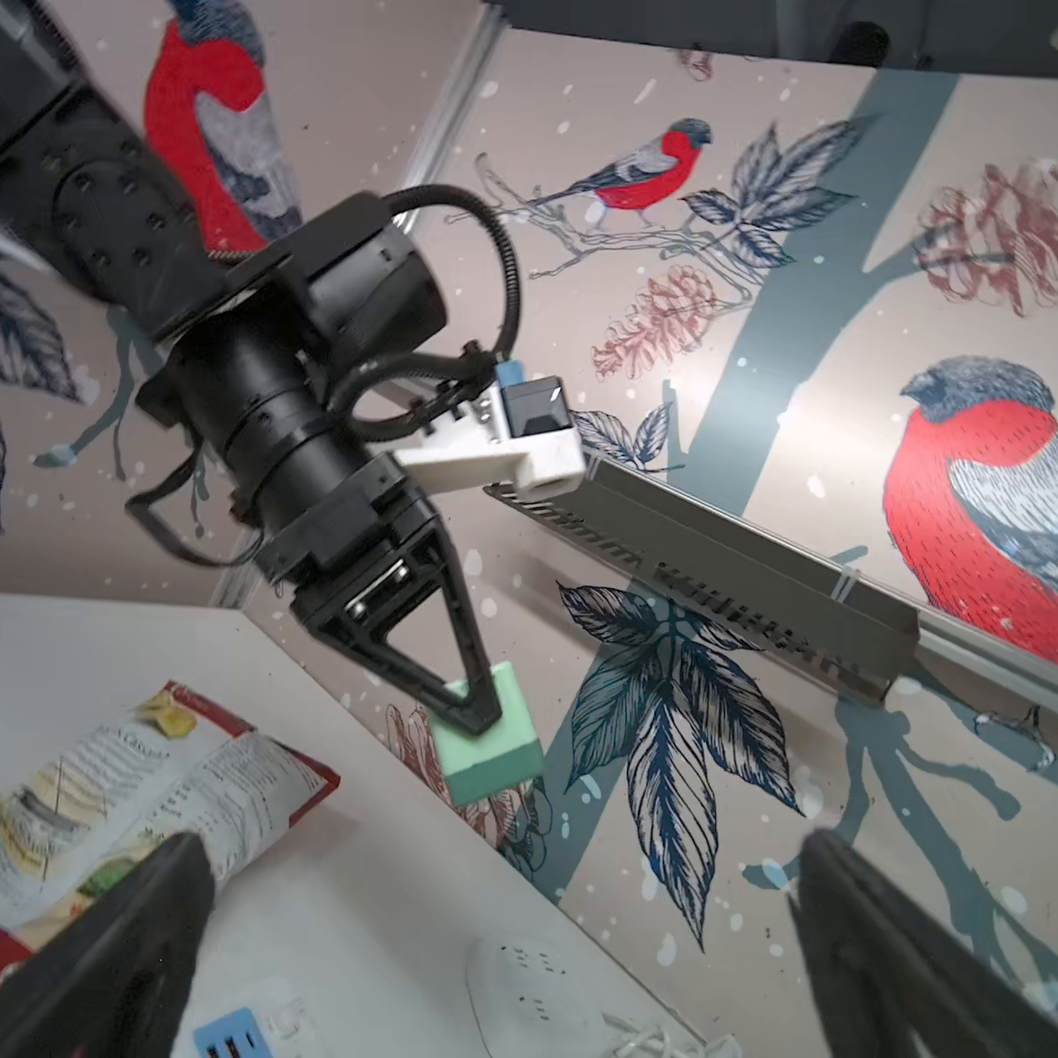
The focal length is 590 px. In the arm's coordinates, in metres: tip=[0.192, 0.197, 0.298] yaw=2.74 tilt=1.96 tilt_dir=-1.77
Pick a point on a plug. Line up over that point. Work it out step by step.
Plug: at (488, 750)
Spot straight below the gripper: below the picture
Gap right in the picture ≈ 0.014 m
Gap up in the picture ≈ 0.138 m
Picture right, in the arm's axes = (cos(yaw), sin(yaw)) = (cos(2.74), sin(2.74)) = (-0.920, 0.391)
Picture up, in the arm's axes = (-sin(yaw), cos(yaw)) = (-0.391, -0.920)
Move = gap right × picture right + gap up × picture up = 0.014 × (-0.920, 0.391) + 0.138 × (-0.391, -0.920) = (-0.067, -0.121) m
Goal = tip + move = (0.192, 0.197) + (-0.067, -0.121) = (0.125, 0.076) m
Length of the move = √((-0.067)² + (-0.121)²) = 0.138 m
Lined up to begin with (within 0.02 m)? 0.138 ≥ 0.02, so no
